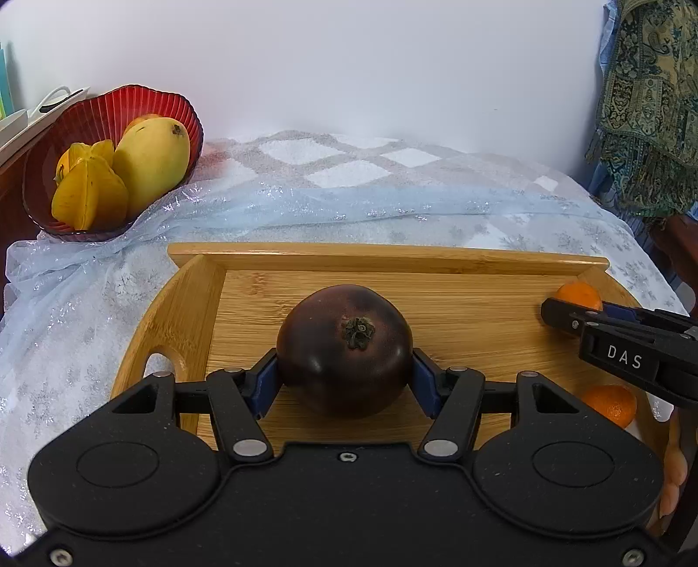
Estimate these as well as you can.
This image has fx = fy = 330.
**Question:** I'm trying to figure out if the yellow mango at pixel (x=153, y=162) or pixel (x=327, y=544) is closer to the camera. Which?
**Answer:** Pixel (x=327, y=544)

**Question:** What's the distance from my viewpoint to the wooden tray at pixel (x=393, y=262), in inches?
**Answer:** 8.9 inches

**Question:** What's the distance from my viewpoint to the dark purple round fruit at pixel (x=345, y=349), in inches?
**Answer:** 4.9 inches

